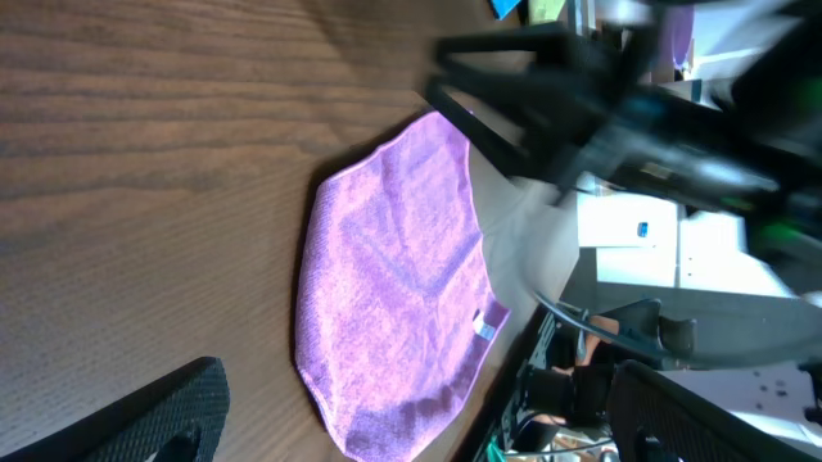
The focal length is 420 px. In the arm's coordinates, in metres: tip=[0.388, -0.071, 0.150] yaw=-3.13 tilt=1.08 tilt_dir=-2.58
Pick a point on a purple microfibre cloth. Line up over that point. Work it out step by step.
Purple microfibre cloth: at (401, 315)
Going straight down, the gripper lands at: (95, 309)
Offset right in the picture ≈ 0.245 m
Offset up in the picture ≈ -0.037 m
Picture right, in the arm's axes = (cos(yaw), sin(yaw)) = (cos(-3.13), sin(-3.13)) = (-1.000, -0.012)
Picture up, in the arm's axes = (-sin(yaw), cos(yaw)) = (0.012, -1.000)
Move = offset right * picture right + offset up * picture up = 0.245 * (-1.000, -0.012) + (-0.037) * (0.012, -1.000) = (-0.245, 0.034) m
Goal = tip + move = (0.388, -0.071) + (-0.245, 0.034) = (0.143, -0.037) m
Length of the move = sqrt((-0.245)^2 + 0.034^2) = 0.247 m
Already lined up (within 0.02 m)? 0.247 >= 0.02, so no
